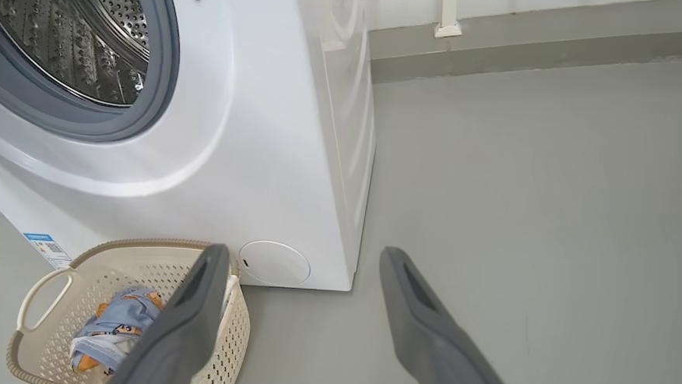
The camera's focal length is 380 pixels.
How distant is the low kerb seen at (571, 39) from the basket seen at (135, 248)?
around 107.1 centimetres
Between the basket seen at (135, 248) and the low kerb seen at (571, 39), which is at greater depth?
the low kerb
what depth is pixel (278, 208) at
around 46.9 centimetres
